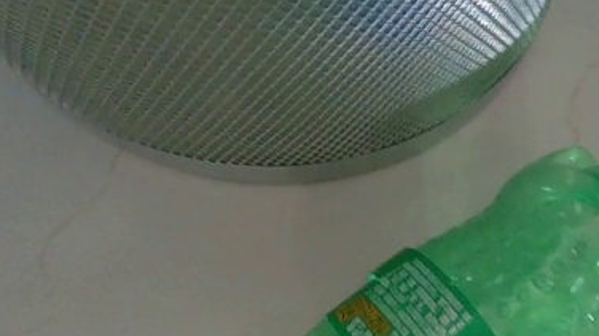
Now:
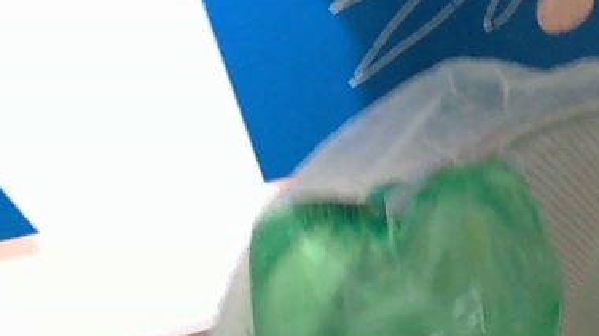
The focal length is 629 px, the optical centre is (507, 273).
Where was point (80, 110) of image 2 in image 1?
out of view
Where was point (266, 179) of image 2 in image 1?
out of view
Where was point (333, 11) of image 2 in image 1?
out of view
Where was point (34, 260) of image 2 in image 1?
out of view
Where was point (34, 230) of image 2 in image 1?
out of view
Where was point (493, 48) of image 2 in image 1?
out of view
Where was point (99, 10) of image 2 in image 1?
out of view
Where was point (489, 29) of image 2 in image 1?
out of view
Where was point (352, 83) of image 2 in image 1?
out of view
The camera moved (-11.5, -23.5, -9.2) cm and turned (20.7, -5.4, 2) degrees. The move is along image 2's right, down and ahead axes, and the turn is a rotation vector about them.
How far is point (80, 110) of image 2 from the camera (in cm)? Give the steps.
Match in image 1: out of view, so can't triangulate
Estimated depth ≈ 30.1 cm
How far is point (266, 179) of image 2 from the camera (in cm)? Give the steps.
Match in image 1: out of view, so can't triangulate
Estimated depth ≈ 37.8 cm
